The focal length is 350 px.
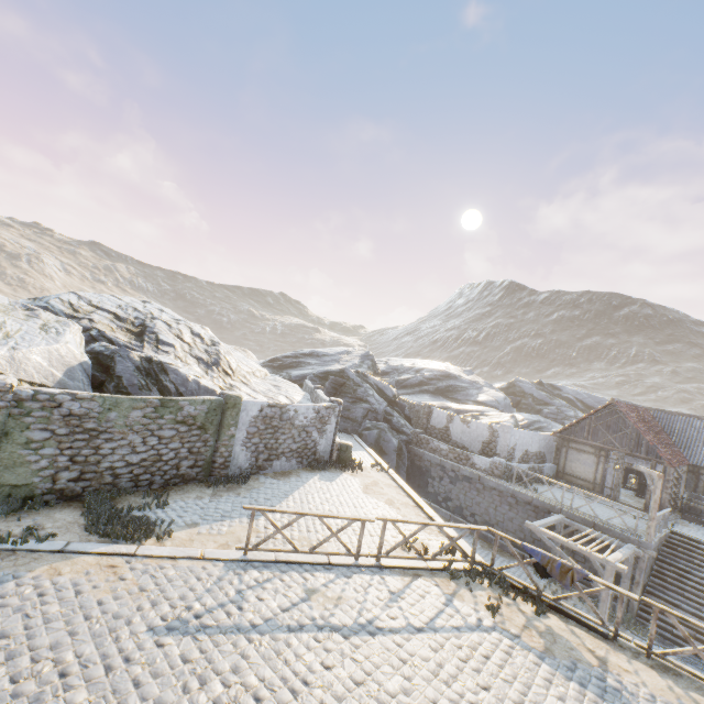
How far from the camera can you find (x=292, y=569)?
28.2 ft

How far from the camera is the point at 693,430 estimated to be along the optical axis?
23.3 m

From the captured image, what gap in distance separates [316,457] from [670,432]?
962 inches

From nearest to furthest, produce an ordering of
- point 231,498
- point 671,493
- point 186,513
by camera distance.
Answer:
point 186,513 → point 231,498 → point 671,493

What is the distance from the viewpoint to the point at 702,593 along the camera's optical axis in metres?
15.0

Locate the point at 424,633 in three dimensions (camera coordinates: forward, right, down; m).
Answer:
(7.30, 1.49, 5.83)

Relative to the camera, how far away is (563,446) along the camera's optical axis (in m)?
23.5

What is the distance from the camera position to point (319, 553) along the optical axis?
29.9 feet

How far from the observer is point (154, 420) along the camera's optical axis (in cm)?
1116

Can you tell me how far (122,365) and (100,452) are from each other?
13.9 ft

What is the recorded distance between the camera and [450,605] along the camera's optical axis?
27.4 ft

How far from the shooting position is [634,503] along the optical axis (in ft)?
70.5

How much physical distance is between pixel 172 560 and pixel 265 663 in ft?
11.4

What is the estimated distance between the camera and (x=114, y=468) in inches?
412

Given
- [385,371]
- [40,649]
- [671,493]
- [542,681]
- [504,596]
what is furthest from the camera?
[385,371]

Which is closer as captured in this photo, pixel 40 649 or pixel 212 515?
pixel 40 649

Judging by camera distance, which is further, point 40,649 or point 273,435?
point 273,435

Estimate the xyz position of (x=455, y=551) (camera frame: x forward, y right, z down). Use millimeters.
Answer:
(10719, 3165, 6080)

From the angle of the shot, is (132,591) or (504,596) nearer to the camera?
(132,591)

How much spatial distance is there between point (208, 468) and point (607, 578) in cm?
1536

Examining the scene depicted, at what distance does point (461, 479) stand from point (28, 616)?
2082 centimetres

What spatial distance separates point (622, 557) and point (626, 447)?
368 inches

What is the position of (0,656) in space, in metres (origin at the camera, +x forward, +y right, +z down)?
(5.20, -5.19, 4.49)
